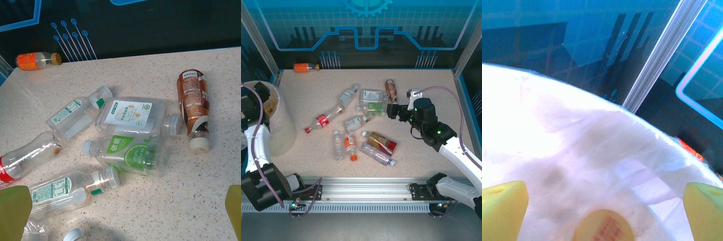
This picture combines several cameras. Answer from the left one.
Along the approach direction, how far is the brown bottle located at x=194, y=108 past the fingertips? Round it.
27 centimetres
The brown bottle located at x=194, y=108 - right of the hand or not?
yes
